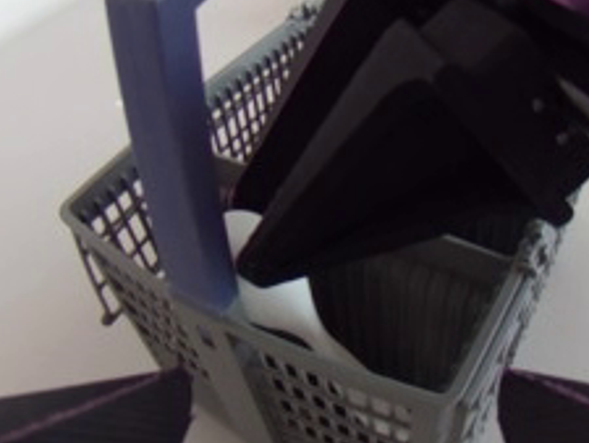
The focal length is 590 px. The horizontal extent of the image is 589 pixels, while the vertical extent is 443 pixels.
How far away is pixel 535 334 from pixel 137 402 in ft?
0.796

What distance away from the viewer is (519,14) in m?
0.110

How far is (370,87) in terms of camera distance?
0.414 ft

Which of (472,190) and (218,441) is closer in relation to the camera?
(472,190)

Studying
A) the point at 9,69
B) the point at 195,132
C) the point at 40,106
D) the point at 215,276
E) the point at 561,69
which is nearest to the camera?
the point at 561,69

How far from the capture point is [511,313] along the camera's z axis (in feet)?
0.534

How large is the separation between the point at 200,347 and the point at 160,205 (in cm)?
6.1

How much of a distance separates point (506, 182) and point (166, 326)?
0.124 meters

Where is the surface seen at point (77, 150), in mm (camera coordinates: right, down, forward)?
(-168, -54, 436)

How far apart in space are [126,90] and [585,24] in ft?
0.299

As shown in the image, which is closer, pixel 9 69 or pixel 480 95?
pixel 480 95

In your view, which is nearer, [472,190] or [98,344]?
[472,190]

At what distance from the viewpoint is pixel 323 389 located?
0.162 m

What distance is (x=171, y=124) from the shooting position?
0.119 metres

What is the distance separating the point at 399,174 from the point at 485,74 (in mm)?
36

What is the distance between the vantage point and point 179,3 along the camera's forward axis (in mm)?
106

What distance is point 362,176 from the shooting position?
0.445 ft

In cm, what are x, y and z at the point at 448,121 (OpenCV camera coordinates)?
(3.4, -2.2, 12.6)

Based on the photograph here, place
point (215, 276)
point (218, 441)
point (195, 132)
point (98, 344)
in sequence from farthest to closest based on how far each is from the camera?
point (98, 344), point (218, 441), point (215, 276), point (195, 132)

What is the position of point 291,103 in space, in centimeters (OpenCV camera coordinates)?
(-0.1, -3.4, 17.1)

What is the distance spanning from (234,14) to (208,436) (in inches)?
16.93

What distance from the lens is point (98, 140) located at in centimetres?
44.1

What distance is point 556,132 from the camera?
0.370 ft
